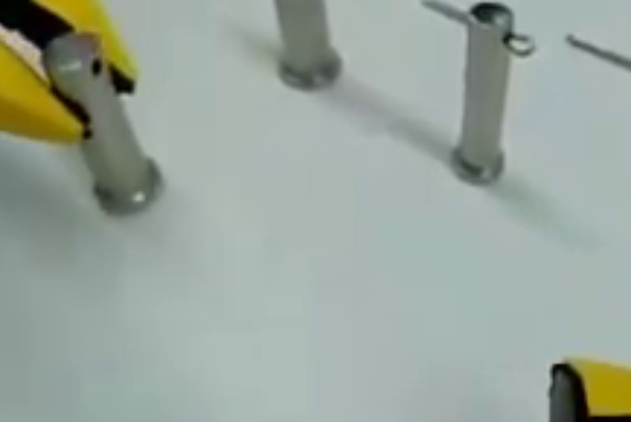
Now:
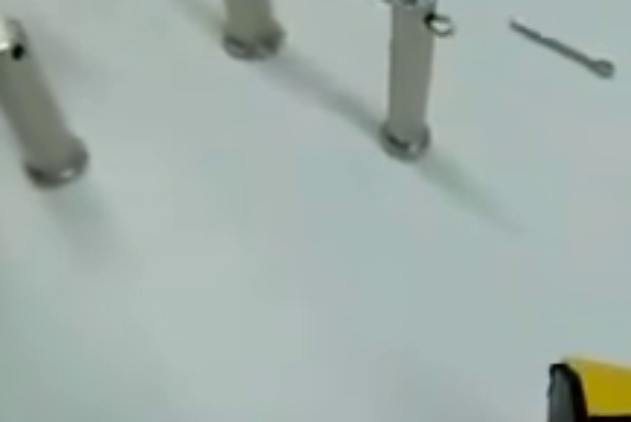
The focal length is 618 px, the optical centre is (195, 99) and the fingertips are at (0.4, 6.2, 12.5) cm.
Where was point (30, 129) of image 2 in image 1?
[101, 153]
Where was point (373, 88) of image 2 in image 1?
[443, 113]
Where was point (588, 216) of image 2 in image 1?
out of view
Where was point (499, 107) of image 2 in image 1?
[568, 125]
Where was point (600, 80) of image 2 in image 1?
out of view
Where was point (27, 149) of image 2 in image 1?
[97, 173]
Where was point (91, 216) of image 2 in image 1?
[164, 246]
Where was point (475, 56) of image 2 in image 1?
[539, 74]
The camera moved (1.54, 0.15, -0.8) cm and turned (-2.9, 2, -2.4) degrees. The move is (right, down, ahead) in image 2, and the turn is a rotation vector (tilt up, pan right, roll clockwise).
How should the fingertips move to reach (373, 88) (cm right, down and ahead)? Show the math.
Same point in image 1: (443, 113)
Lens distortion: too large to triangulate
Depth ≈ 23.5 cm
Right of the camera ≈ 7.0 cm
Down from the camera ≈ -0.4 cm
Offset = (right, down, depth) - fingertips = (7.0, -0.4, 23.5) - (0.4, 6.2, 12.5) = (6.6, -6.6, 11.0) cm
Would the fingertips close on that exact spot? no
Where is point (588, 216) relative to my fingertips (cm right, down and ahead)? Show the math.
Same point in image 1: out of view, so can't triangulate
Depth ≈ 17.3 cm
Right of the camera ≈ 13.0 cm
Down from the camera ≈ 3.9 cm
Offset = (right, down, depth) - fingertips = (13.0, 3.9, 17.3) - (0.4, 6.2, 12.5) = (12.6, -2.3, 4.8) cm
Would the fingertips close on that exact spot? no
